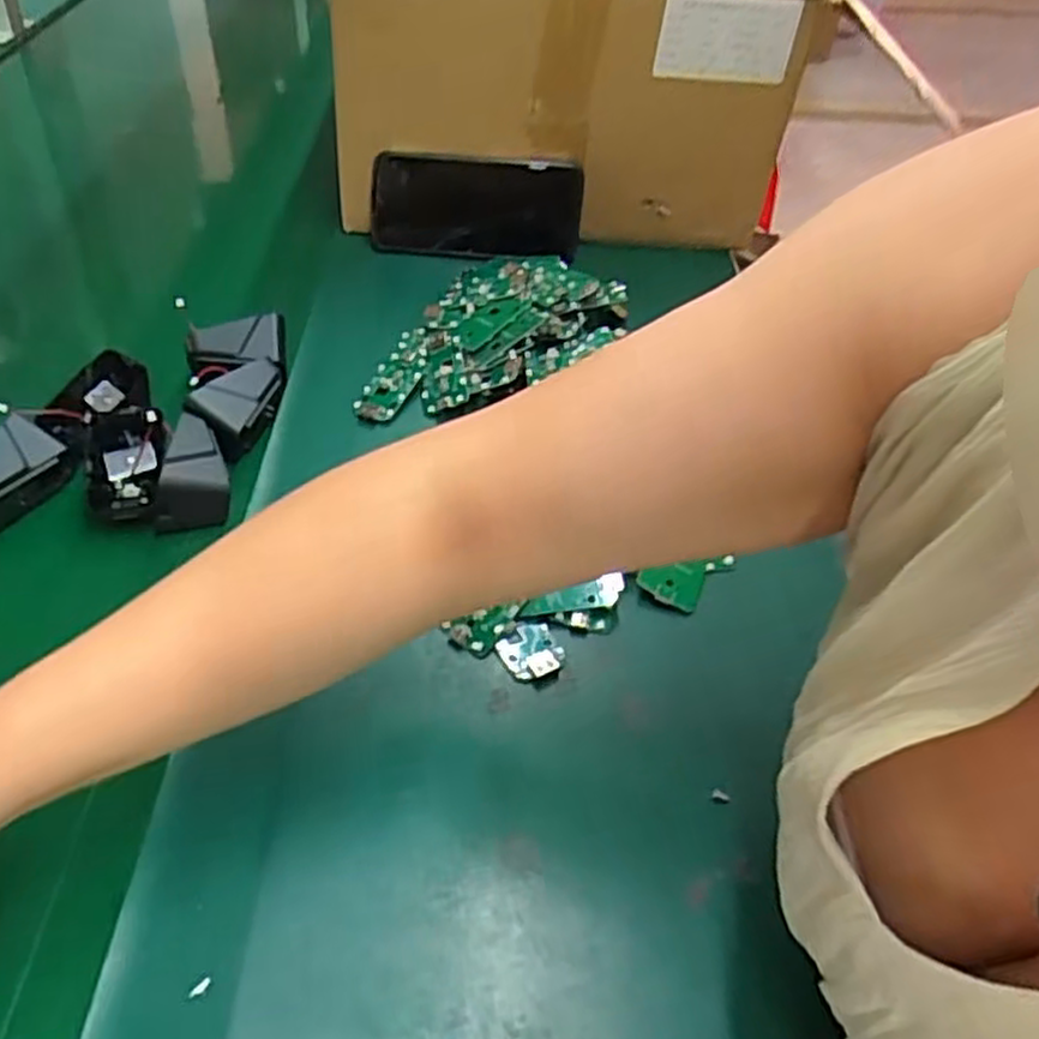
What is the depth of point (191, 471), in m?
0.49
